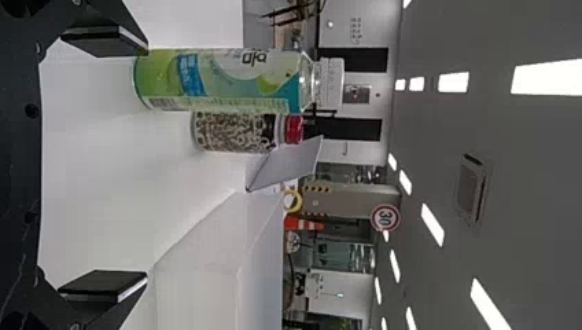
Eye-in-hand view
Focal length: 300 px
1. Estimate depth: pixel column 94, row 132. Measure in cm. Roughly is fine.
21
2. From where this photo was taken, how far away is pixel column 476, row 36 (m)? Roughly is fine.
3.05
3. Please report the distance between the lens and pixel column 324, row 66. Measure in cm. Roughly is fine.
24
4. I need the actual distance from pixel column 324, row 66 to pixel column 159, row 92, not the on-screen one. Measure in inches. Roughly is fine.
5
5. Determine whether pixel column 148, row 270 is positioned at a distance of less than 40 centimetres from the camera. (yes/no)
yes
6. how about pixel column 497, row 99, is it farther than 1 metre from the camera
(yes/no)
yes
